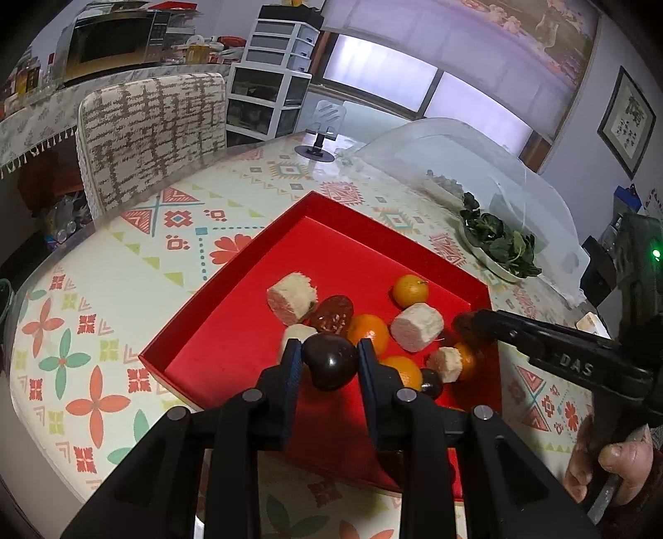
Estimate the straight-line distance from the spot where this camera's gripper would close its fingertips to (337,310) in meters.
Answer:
0.046

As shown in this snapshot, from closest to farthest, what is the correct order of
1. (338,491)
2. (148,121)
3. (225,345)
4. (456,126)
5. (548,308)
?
(338,491) → (225,345) → (148,121) → (548,308) → (456,126)

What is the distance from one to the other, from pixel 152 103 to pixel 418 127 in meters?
0.542

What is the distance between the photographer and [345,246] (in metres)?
0.271

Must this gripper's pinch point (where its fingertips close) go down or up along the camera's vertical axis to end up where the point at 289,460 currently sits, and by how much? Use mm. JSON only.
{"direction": "down", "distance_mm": 56}

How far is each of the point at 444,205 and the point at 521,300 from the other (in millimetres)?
249

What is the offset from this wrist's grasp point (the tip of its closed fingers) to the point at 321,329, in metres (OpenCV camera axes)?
(-0.006, -0.003, 0.033)

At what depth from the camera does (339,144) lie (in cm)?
56.9

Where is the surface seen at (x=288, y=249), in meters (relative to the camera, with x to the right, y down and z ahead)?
(-0.040, -0.029, 0.240)

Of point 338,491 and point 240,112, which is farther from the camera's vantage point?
point 240,112

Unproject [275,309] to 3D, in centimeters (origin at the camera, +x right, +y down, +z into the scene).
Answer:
(-3.9, 2.1, 17.9)

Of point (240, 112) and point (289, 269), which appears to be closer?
point (289, 269)

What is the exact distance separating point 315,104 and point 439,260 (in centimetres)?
150.5

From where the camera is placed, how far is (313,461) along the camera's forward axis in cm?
12.3

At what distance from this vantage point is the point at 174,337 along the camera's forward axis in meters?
0.129

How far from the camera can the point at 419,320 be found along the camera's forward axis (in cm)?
18.7

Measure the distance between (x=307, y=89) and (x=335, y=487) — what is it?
66.83 inches

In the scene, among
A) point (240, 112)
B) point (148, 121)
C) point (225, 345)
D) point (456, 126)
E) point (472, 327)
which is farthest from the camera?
point (240, 112)

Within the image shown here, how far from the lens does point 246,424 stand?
6.2cm

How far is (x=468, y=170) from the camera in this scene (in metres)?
0.485

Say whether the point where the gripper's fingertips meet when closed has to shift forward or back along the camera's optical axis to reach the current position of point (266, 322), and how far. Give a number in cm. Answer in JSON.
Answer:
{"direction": "forward", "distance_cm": 4.9}

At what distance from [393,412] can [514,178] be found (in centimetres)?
65.7

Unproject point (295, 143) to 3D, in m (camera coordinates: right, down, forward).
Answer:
(-0.074, -0.288, 0.480)

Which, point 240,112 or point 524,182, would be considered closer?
point 524,182

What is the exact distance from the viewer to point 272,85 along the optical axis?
1.038 metres

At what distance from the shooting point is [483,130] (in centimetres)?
116.7
